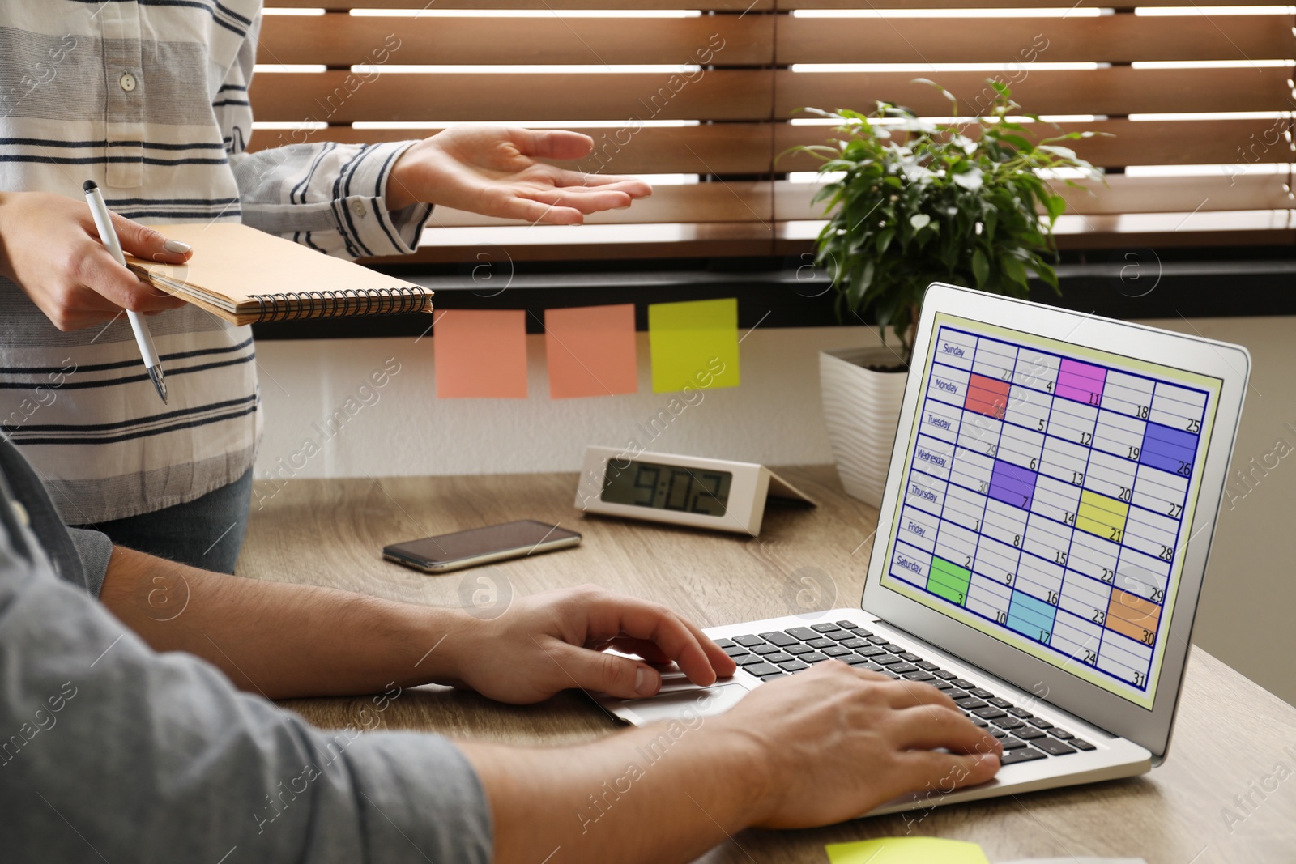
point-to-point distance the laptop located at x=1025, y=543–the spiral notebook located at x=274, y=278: 465 mm
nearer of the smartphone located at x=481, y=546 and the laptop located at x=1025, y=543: the laptop
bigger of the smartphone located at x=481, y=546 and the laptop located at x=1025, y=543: the laptop
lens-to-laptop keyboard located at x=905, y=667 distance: 1002 mm
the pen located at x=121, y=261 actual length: 138 mm
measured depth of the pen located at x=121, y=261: 965 mm
